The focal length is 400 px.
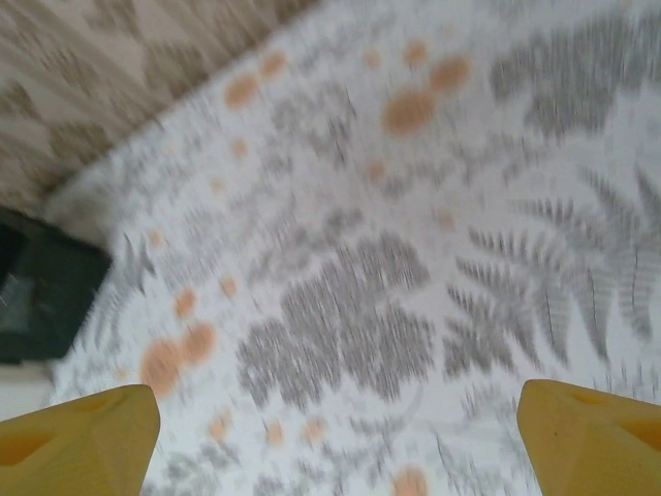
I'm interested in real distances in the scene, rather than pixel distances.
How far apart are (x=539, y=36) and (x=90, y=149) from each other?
1.517 feet

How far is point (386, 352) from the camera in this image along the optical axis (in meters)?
0.25

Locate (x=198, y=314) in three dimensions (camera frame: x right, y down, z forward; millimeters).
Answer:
(-109, 54, 327)

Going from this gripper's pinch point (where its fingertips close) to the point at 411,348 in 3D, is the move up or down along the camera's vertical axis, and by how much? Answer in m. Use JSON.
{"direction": "down", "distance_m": 0.026}

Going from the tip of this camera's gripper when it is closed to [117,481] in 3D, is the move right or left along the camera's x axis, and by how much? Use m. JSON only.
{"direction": "left", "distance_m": 0.044}

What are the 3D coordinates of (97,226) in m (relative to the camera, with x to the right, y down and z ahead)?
(-0.250, -0.022, 0.423)

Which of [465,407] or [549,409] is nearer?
[549,409]

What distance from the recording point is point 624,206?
0.22 meters

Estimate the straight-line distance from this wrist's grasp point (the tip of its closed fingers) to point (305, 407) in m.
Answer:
0.18

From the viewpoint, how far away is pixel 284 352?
283 mm

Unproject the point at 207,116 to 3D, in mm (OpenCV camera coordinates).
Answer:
(-128, -133, 406)

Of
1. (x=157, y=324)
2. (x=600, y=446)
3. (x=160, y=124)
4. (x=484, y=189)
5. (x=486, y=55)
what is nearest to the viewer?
(x=600, y=446)

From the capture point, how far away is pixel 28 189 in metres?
0.48

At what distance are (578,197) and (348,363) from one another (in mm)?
172

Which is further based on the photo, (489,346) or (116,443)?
(489,346)

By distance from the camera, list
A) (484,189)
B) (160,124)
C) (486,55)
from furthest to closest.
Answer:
1. (160,124)
2. (486,55)
3. (484,189)

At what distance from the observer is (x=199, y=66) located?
420 mm

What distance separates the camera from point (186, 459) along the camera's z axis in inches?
11.33

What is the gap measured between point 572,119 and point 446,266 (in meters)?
0.12

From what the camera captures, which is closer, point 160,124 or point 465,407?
point 465,407

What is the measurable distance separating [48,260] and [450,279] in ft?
1.06

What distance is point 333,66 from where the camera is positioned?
1.161 feet

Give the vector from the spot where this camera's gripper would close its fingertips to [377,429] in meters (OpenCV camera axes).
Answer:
(0.025, 0.073, 0.147)

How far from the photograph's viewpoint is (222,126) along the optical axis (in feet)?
1.28

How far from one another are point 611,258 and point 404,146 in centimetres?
15.1

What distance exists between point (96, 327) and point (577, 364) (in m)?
0.39

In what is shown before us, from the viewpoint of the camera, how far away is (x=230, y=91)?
0.40m
